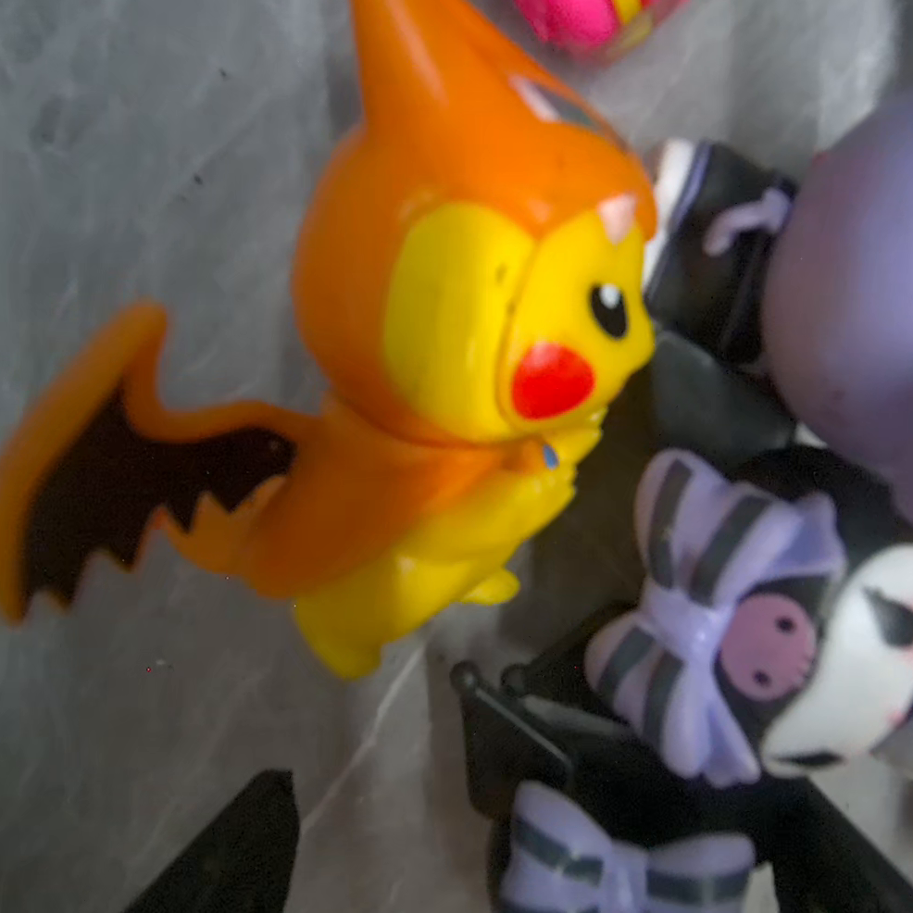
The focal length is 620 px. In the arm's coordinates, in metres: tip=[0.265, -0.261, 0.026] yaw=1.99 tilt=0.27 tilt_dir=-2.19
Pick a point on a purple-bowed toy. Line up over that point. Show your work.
Purple-bowed toy: pixel (623, 888)
Going straight down, the gripper lands at: (535, 804)
Offset right in the image ≈ 0.013 m
Offset up in the image ≈ 0.005 m (measured parallel to the ground, though from here the point appears below the landing spot)
Image right, in the arm's axes = (cos(yaw), sin(yaw)) = (cos(1.99), sin(1.99)) = (-0.407, 0.913)
Image up, in the arm's axes = (-sin(yaw), cos(yaw)) = (-0.913, -0.407)
Move = offset right × image right + offset up × image up = 0.013 × (-0.407, 0.913) + 0.005 × (-0.913, -0.407) = (-0.010, 0.010) m
Goal = tip + move = (0.265, -0.261) + (-0.010, 0.010) = (0.255, -0.251) m
Length of the move = √((-0.010)² + 0.010²) = 0.014 m
Lined up to begin with (within 0.02 m)? 0.014 < 0.02, so yes
